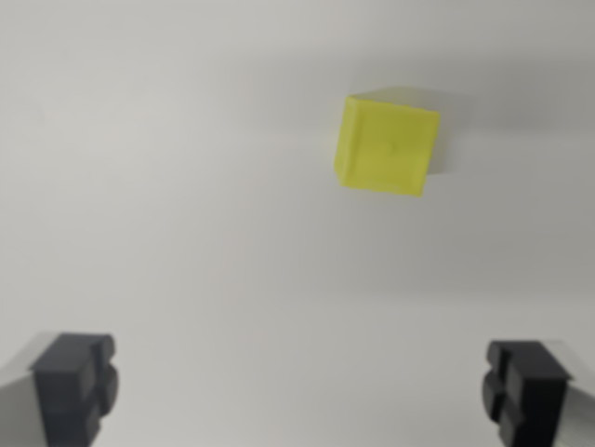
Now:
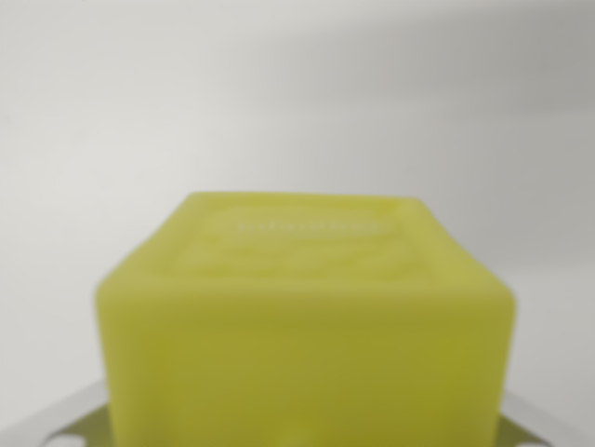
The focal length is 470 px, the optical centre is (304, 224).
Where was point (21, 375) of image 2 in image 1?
[33, 331]
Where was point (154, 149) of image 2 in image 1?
[218, 109]
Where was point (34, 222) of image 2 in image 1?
[76, 169]
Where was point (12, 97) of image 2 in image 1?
[75, 32]
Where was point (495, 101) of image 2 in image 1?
[566, 108]
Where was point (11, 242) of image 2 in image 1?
[47, 188]
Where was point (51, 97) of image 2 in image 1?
[118, 38]
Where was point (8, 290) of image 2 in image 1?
[35, 238]
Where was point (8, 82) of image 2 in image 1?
[73, 15]
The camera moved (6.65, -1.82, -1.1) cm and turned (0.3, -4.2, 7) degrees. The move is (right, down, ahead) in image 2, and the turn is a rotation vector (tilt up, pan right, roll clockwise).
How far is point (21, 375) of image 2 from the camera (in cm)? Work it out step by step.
Match in image 1: (33, 331)
Lens distortion: small
Corrected for the turn = (33, 331) rotated by (-0.3, 4.2, -7) degrees = (91, 359)
Disparity in x = 91 - 21 = 70 px
Pixels from centre = 91 - 304 = -213 px
Depth = (focal length * move right - pixels from centre * move ahead) / disparity = (470 * 6.65 - (-213) * (-1.1)) / 70 = (3125.5 - 234.3) / 70 = 2891.2 / 70 = 41.3 cm
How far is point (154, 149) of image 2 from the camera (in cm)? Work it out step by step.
Match in image 1: (218, 109)
Lens distortion: small
Corrected for the turn = (218, 109) rotated by (-0.3, 4.2, -7) degrees = (240, 122)
Disparity in x = 240 - 154 = 86 px
Pixels from centre = 240 - 304 = -64 px
Depth = (focal length * move right - pixels from centre * move ahead) / disparity = (470 * 6.65 - (-64) * (-1.1)) / 86 = (3125.5 - 70.4) / 86 = 3055.1 / 86 = 35.5 cm
